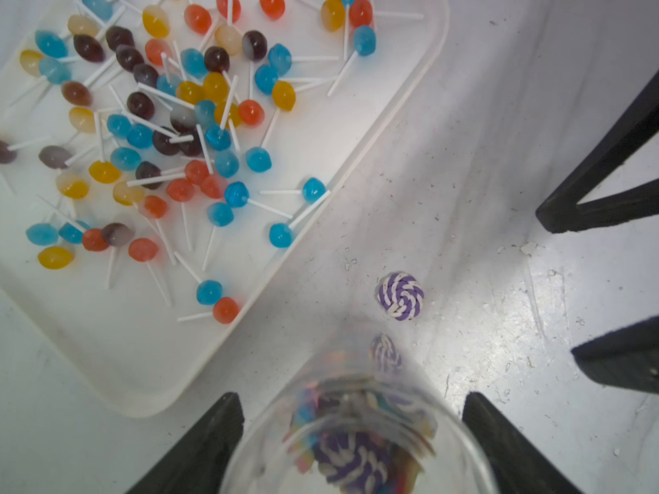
**Work out how far point <397, 335> is from the camera's viewpoint.**
The range from the camera to point <397, 335> is 16.2 centimetres.

**Is point <55, 243> or is point <550, 356> the farther one from the camera?**
Of point <55, 243> and point <550, 356>, the one with the larger depth is point <55, 243>.

**quick q: point <38, 320> under 10 centimetres from the cam?**
No

**Tell me if point <244, 313> is beyond 41 centimetres from the camera.**
No

**How far is point <576, 340> from where the picture was taken?**
Point <576, 340> lies at roughly 14.7 centimetres from the camera.

**Distance of point <204, 245> from the lens?**
In this image, the depth of point <204, 245> is roughly 17.7 centimetres.

**How far is point <204, 245> to point <38, 320>?**
In the real scene, point <204, 245> and point <38, 320> are separated by 11.8 centimetres, point to point.

